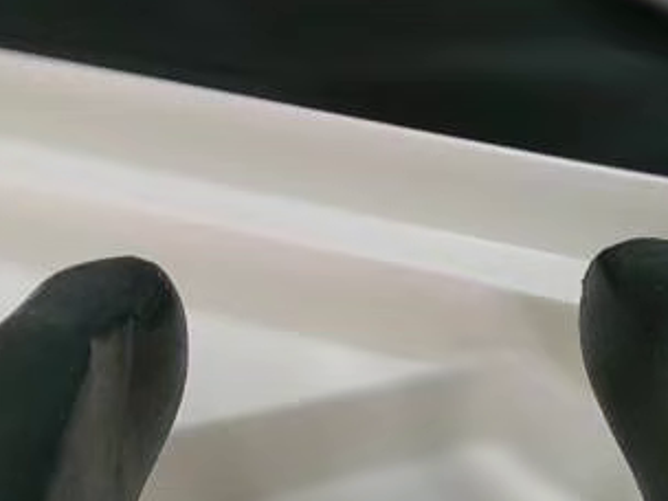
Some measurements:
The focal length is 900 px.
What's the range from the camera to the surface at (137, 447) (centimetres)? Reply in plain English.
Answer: 8 cm from the camera.
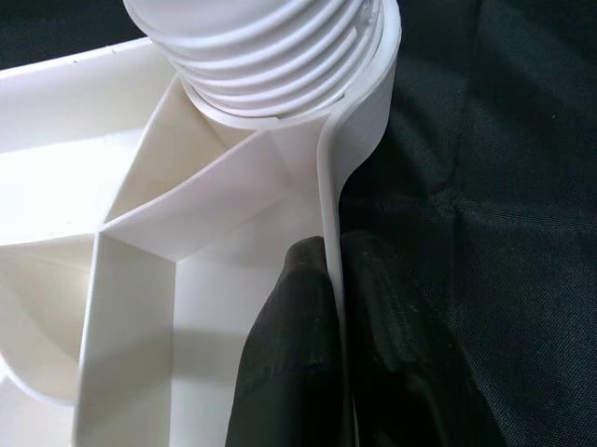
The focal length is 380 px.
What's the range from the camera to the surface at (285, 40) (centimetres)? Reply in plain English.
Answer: 7 cm from the camera.
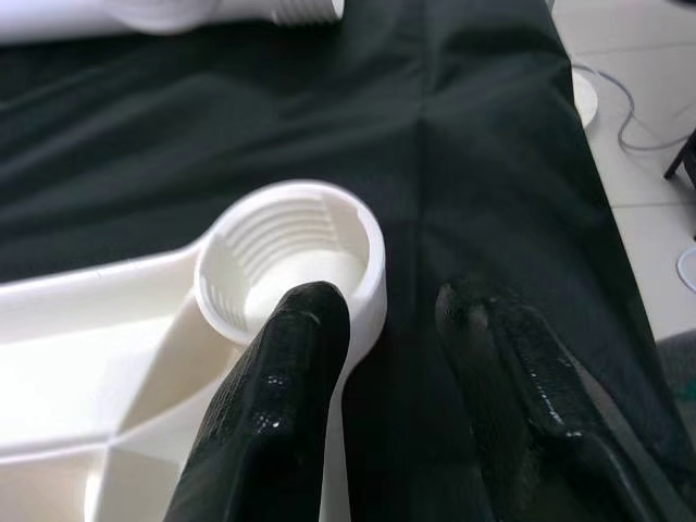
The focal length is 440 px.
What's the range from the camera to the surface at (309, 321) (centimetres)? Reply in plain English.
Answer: 8 cm from the camera.
